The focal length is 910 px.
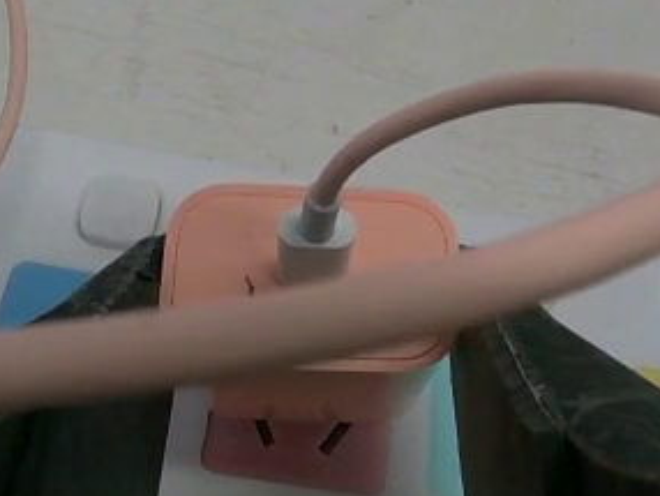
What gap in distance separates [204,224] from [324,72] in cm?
11.6

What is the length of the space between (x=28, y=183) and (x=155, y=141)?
0.038 meters

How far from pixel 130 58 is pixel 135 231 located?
0.063m

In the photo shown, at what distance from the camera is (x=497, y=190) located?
235 mm

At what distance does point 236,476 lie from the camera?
0.163 meters

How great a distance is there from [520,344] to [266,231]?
0.048 meters

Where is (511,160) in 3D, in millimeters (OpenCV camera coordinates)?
(48, -24, 240)

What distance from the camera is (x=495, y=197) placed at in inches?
9.21

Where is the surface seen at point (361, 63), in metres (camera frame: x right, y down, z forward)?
(0.009, -0.051, 0.246)

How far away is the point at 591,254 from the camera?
6.7 cm

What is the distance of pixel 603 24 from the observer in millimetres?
268

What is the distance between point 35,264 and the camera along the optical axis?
18.6 cm

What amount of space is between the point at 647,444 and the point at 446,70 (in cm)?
19.1

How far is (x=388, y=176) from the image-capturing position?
0.759 ft

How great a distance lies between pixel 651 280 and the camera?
8.14 inches

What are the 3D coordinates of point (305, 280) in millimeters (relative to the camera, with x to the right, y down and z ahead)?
(-3, 4, 130)

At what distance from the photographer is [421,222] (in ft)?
0.452
